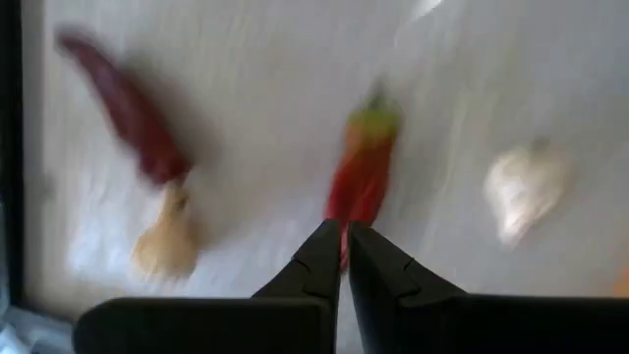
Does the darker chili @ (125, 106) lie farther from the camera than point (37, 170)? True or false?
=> False.
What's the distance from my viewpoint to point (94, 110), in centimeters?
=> Approximately 24 cm.
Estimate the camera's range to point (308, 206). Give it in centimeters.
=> Approximately 23 cm.
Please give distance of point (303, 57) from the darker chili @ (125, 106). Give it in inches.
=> Approximately 5 in.
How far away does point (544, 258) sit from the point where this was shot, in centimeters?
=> Approximately 21 cm.
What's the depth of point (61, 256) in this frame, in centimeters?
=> Approximately 28 cm.
